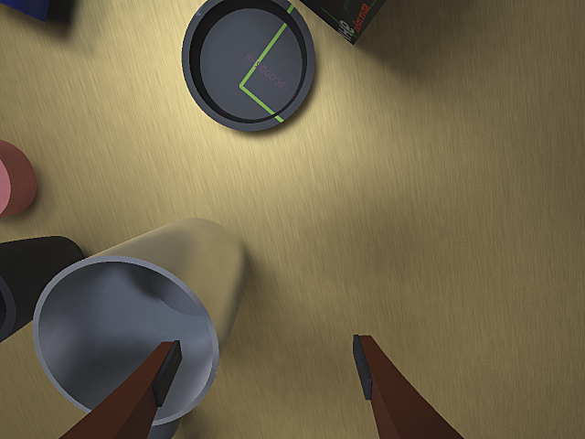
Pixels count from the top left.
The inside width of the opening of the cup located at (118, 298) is 0.072 m.
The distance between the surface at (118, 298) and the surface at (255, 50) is 0.159 m.
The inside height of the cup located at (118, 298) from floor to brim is 0.084 m.
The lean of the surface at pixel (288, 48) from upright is 90°.
